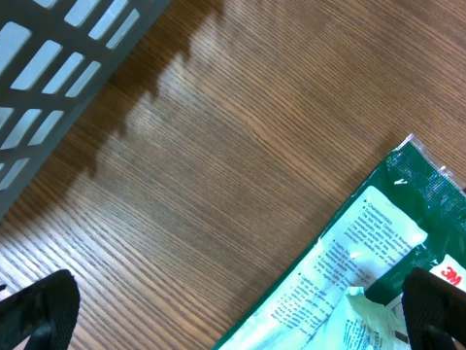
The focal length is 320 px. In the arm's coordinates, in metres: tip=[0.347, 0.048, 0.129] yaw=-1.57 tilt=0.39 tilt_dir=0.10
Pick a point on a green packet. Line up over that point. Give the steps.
Green packet: at (413, 222)
Spot straight below the gripper: (249, 208)
Gap right in the image ≈ 0.115 m
Gap up in the image ≈ -0.007 m
Image right, in the arm's axes = (cos(yaw), sin(yaw)) = (cos(-1.57), sin(-1.57)) = (0.001, -1.000)
Image up, in the arm's axes = (-sin(yaw), cos(yaw)) = (1.000, 0.001)
Move = gap right · image right + gap up · image up = 0.115 · (0.001, -1.000) + (-0.007) · (1.000, 0.001) = (-0.007, -0.115) m
Target = tip + move = (0.347, 0.048) + (-0.007, -0.115) = (0.340, -0.067) m
Distance to move = √((-0.007)² + (-0.115)²) = 0.115 m
Lined up before the move (within 0.02 m)? 0.115 ≥ 0.02, so no
